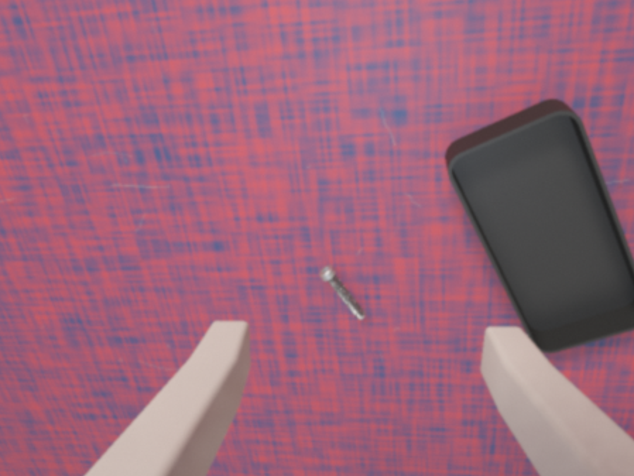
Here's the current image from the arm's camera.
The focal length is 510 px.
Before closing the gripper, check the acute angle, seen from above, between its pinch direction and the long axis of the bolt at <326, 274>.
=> 54°
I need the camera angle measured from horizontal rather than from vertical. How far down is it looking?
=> 57°
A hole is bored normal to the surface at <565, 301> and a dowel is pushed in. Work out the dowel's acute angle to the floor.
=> 90°
